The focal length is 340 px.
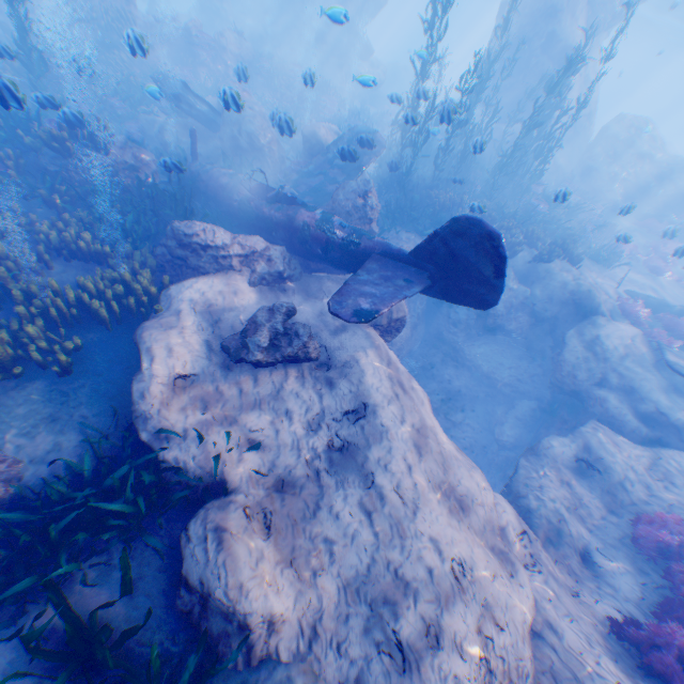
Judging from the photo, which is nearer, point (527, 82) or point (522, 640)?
point (522, 640)

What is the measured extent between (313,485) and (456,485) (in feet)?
7.91

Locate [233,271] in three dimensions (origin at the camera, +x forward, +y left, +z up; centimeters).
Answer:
(805, 255, 165)

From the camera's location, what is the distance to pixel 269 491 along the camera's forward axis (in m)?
5.04

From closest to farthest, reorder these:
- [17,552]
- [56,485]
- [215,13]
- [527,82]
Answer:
[17,552] < [56,485] < [527,82] < [215,13]

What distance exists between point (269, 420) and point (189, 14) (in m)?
37.3

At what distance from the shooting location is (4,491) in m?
4.48

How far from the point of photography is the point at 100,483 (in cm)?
463

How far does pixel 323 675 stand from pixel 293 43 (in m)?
38.1

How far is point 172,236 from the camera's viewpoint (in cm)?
784

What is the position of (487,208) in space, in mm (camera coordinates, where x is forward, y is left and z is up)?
(15594, -6652, 6067)

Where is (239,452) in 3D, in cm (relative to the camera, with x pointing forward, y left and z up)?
(540, 161, -175)

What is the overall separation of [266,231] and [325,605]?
8.51 metres

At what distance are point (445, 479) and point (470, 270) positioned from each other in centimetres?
389

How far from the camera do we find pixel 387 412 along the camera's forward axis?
596cm

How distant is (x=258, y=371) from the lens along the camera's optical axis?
6414 millimetres

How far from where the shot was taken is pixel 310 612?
13.2 ft

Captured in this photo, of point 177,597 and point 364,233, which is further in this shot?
point 364,233

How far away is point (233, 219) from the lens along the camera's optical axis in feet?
33.9

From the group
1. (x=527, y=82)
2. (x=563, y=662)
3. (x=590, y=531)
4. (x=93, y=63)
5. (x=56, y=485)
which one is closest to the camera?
(x=56, y=485)

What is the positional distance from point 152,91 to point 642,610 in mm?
18137

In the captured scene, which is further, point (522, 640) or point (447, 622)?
point (522, 640)

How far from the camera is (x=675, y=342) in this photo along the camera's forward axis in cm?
1216
